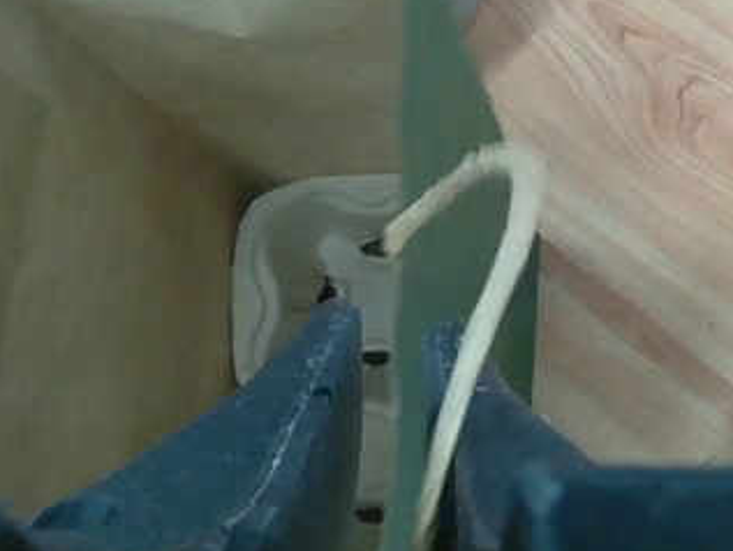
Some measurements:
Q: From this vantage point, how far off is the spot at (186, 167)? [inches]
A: 13.7
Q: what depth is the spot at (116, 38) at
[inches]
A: 10.6
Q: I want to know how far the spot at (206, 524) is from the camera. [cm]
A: 7.4
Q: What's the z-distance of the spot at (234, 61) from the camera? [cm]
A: 27.5
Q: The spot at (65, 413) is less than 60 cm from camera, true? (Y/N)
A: Y
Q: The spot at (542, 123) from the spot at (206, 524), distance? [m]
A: 0.414
